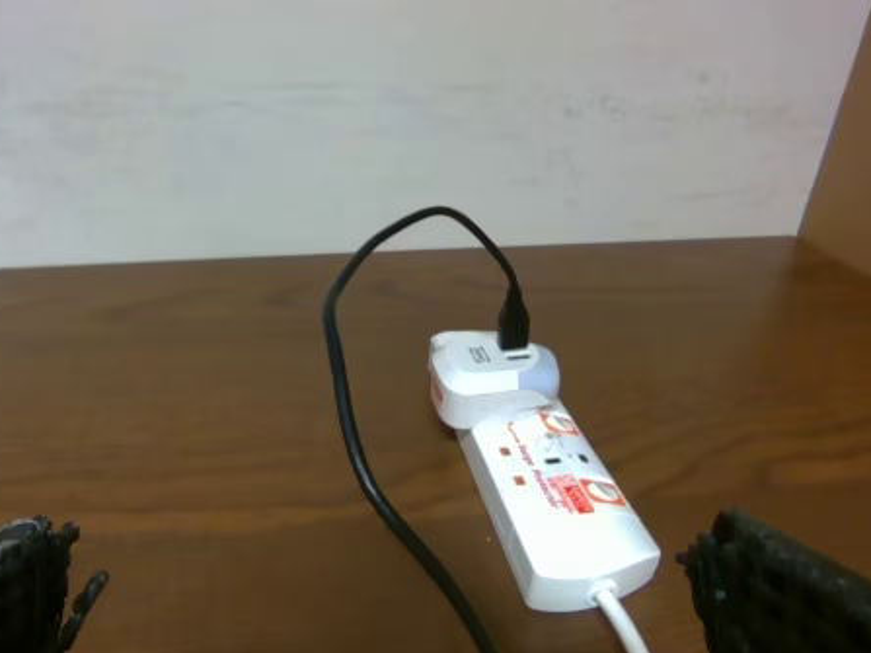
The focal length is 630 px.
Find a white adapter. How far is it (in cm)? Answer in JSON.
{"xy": [581, 548], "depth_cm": 27.2}
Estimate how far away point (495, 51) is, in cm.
54.0
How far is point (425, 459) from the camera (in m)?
0.358
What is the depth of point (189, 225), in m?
0.578
